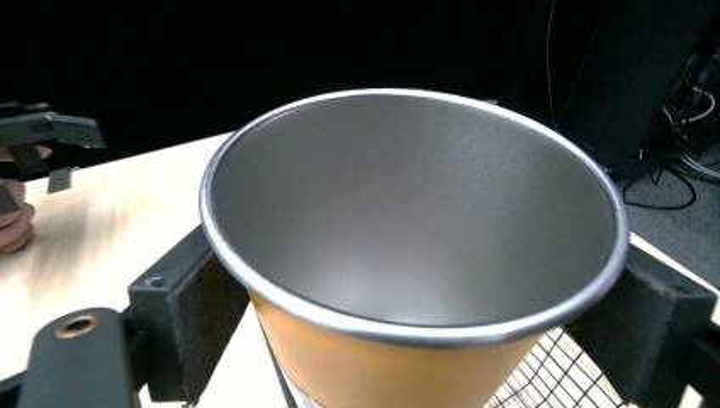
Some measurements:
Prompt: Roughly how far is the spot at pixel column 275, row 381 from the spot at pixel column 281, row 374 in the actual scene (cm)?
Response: 0.5

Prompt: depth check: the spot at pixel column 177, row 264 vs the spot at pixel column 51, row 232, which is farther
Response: spot at pixel column 51, row 232

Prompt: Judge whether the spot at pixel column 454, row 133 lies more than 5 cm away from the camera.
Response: yes

